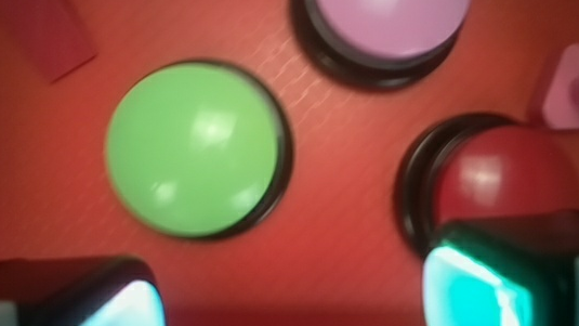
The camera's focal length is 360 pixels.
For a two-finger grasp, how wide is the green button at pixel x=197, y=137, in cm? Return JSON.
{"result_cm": 7.0}
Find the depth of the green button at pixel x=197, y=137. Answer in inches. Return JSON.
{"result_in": 5.5}
